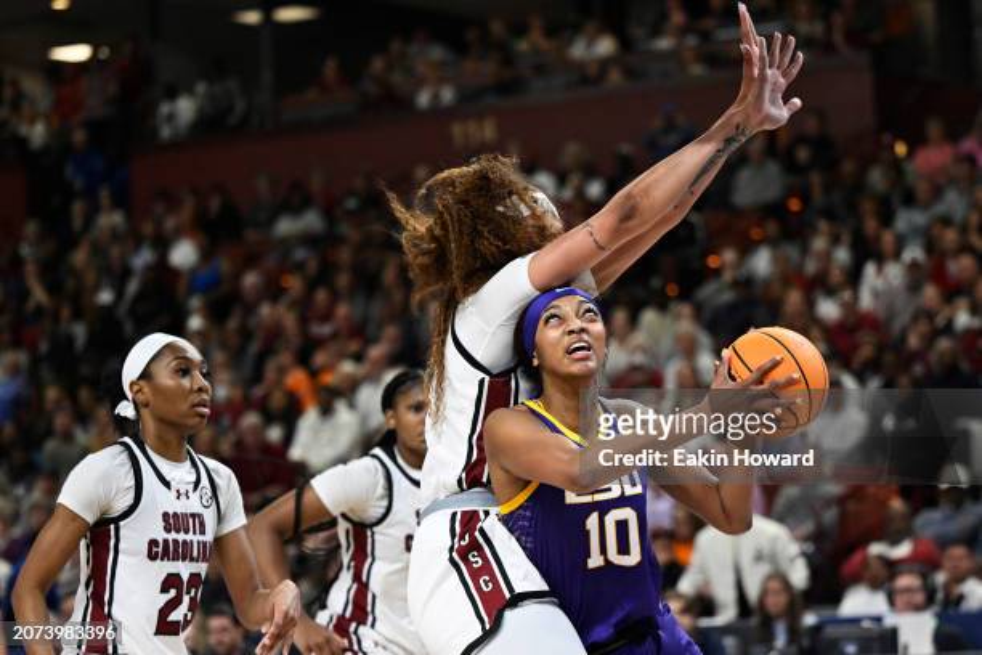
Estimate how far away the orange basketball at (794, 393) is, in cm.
465.6
